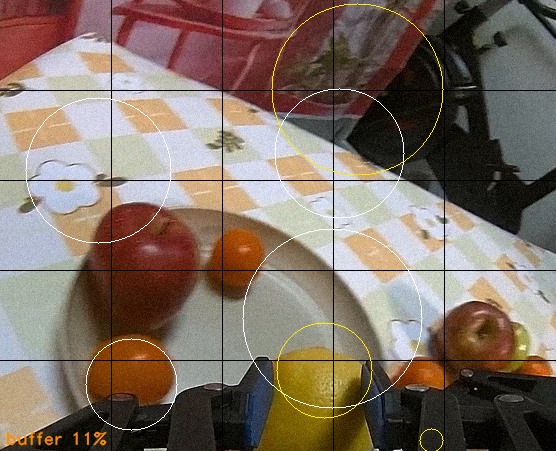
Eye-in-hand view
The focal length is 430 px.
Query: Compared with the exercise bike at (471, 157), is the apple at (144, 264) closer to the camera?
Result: yes
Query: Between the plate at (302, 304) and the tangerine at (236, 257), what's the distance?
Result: approximately 64 mm
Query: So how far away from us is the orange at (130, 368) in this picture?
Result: approximately 181 mm
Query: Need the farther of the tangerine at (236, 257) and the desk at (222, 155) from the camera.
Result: the desk
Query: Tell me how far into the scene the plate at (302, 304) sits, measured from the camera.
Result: approximately 299 mm
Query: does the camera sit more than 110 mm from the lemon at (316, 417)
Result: yes
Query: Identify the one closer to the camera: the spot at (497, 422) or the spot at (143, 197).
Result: the spot at (497, 422)
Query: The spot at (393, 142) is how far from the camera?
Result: approximately 1491 mm
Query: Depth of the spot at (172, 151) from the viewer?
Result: approximately 367 mm
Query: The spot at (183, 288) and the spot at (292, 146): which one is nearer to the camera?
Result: the spot at (183, 288)
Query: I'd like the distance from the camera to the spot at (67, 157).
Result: approximately 304 mm
